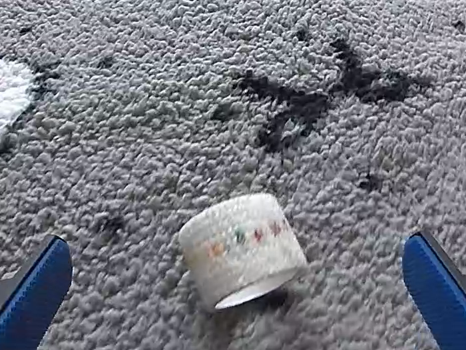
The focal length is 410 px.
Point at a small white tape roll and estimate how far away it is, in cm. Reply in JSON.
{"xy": [243, 260], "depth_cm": 10.7}
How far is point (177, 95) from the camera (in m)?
0.18
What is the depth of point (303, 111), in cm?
17.6
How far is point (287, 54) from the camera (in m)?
0.20
